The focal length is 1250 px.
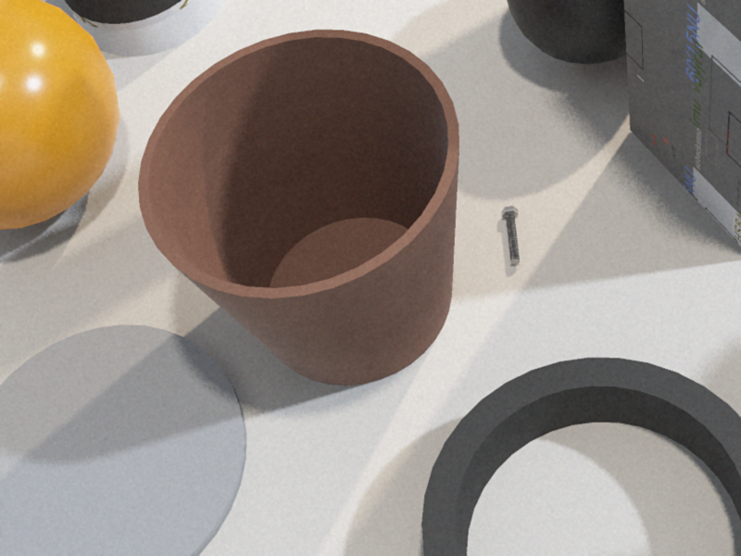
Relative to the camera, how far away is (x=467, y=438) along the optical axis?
1.135 ft

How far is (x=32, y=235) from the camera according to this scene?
17.58 inches

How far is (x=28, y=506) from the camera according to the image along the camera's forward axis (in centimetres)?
38.6

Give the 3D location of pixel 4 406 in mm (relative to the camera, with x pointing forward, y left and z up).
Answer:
(406, 119, -42)

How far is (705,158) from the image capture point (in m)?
0.374

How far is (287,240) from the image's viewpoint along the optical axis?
41.3 cm

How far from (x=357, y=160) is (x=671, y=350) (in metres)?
0.113

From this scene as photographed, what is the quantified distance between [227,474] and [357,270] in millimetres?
95

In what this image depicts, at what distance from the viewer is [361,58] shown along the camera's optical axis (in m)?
0.363

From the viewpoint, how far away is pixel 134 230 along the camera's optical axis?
0.438m

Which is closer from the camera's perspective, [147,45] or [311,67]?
[311,67]

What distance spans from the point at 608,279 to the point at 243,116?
123 mm

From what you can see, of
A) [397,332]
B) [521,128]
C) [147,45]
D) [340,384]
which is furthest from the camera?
[147,45]

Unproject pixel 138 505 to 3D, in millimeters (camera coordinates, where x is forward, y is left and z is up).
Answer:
(378, 70, -69)

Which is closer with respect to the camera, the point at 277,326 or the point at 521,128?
the point at 277,326

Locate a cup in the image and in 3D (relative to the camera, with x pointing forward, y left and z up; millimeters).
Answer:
(313, 199), at (408, 19, 26)

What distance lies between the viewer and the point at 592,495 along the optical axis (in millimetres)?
355

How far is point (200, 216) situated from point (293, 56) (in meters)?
0.054
